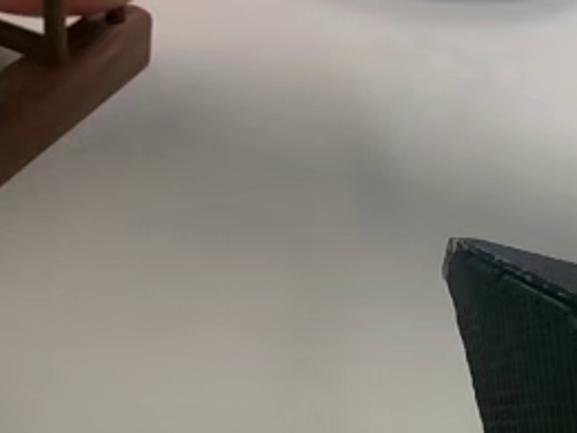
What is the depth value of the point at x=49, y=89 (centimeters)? 27.6 cm
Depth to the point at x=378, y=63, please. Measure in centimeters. 35.3 cm
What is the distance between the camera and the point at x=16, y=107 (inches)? 10.4 in
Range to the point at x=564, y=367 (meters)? 0.083 m
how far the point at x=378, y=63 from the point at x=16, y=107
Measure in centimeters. 15.0 cm
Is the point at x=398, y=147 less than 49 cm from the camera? yep
